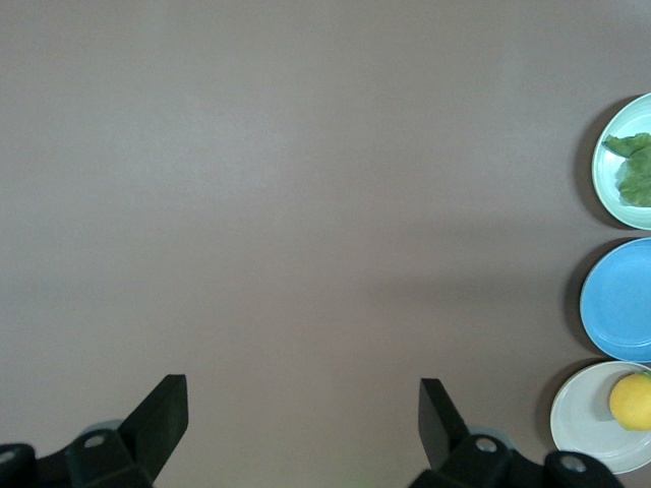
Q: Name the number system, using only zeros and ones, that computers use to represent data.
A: Binary
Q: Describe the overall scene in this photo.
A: A mostly bare, greyish surface is seen from above, with three plates lined up along the right edge. One plate holds green leaves, the blue one is empty, and the white one holds a yellow fruit that looks like a lemon. Two black gripper fingers reach in from the bottom.
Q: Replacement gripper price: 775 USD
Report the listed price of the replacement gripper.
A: The replacement gripper is priced at 775 USD.
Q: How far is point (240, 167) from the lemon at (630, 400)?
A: I'd say 694 mm.
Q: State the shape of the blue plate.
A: Round
